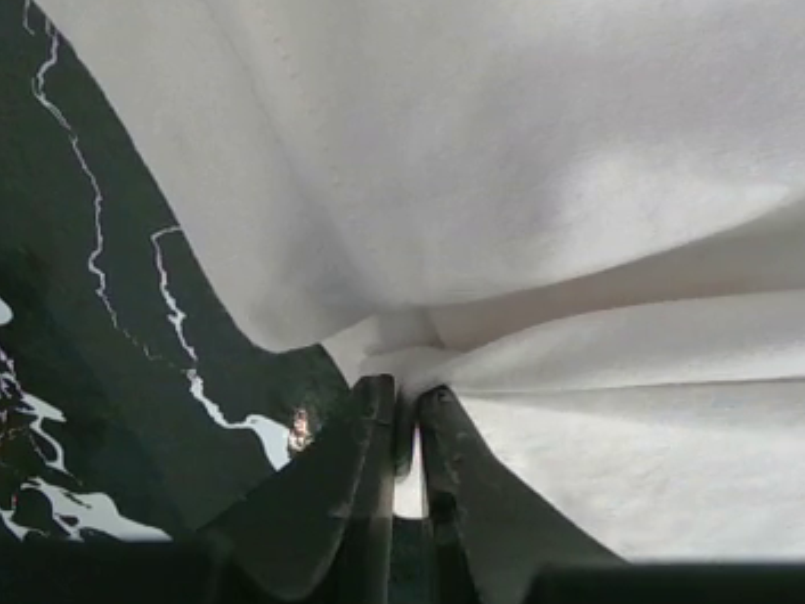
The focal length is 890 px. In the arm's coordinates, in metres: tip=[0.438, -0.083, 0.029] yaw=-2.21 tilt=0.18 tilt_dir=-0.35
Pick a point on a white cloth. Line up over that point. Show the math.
White cloth: pixel (667, 92)
Going straight down, the gripper lands at: (409, 368)
Gap right in the image: about 0.036 m
Gap up in the image: about 0.053 m
Image right, in the arm's axes = (cos(yaw), sin(yaw)) = (cos(-2.21), sin(-2.21)) = (-0.597, -0.803)
Image up, in the arm's axes = (-sin(yaw), cos(yaw)) = (0.803, -0.597)
Move = gap right * image right + gap up * image up = 0.036 * (-0.597, -0.803) + 0.053 * (0.803, -0.597) = (0.021, -0.061) m
New position = tip + move = (0.438, -0.083) + (0.021, -0.061) = (0.459, -0.144) m
Length of the move = sqrt(0.021^2 + (-0.061)^2) = 0.065 m
Lined up to begin with (within 0.02 m)? 0.065 >= 0.02, so no
